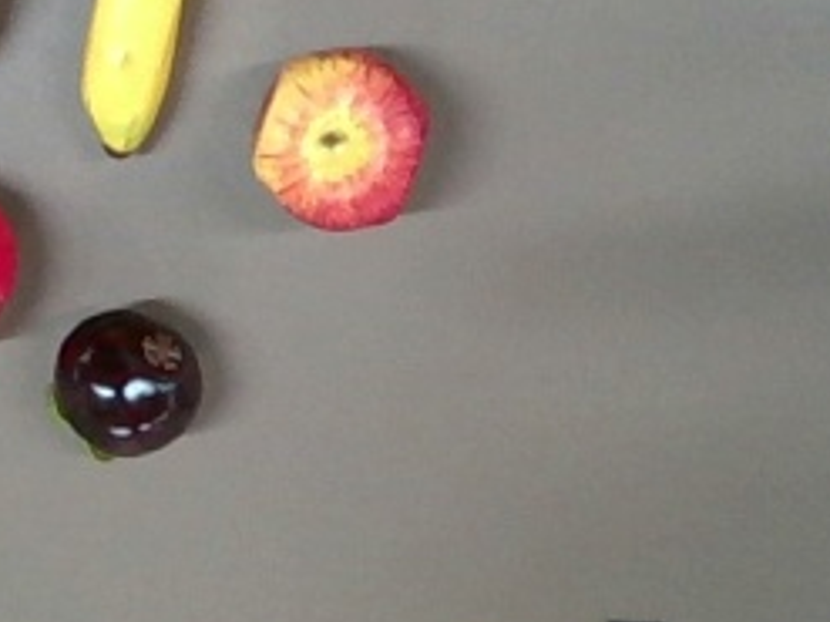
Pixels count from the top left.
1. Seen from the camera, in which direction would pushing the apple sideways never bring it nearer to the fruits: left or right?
right
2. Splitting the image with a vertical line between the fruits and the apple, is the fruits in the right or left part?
left
